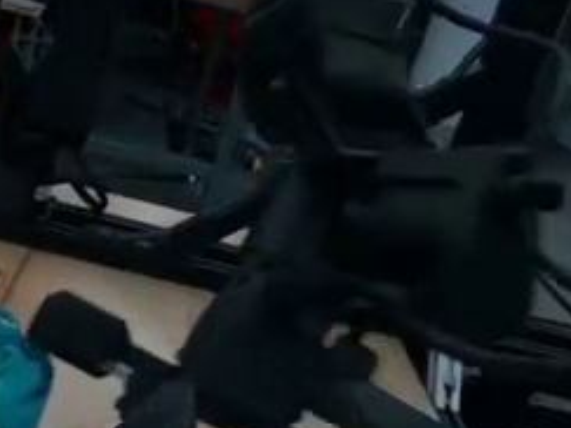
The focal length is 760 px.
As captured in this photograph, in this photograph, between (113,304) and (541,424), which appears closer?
(113,304)

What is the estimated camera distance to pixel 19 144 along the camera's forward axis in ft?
1.997

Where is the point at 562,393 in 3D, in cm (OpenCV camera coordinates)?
(25.2, 16.6, 71.1)

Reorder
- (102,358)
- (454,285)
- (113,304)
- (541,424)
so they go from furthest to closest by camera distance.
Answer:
(541,424) → (113,304) → (102,358) → (454,285)

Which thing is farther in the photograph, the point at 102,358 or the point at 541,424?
the point at 541,424

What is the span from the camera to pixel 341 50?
35.4cm

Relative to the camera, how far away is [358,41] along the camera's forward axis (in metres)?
0.365

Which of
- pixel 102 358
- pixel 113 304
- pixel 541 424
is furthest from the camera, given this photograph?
pixel 541 424

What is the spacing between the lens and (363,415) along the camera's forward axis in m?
0.095

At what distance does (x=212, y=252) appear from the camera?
0.682 m

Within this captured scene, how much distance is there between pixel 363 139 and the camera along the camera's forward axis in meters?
0.347

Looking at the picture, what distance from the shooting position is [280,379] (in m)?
0.285

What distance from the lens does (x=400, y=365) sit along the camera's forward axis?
2.089 feet

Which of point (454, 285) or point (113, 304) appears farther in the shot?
point (113, 304)

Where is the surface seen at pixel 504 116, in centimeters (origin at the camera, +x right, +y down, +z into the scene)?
(17.1, -7.6, 63.7)

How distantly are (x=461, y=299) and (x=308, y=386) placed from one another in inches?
2.62

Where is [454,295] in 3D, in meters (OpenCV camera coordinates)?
(0.063, 0.031, 0.293)

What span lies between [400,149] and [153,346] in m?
0.262

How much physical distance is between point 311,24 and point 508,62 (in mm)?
319

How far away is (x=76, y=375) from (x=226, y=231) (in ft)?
0.690

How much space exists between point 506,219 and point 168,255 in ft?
1.303

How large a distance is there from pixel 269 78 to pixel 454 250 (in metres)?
0.118

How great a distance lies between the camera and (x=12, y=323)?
32.9 centimetres
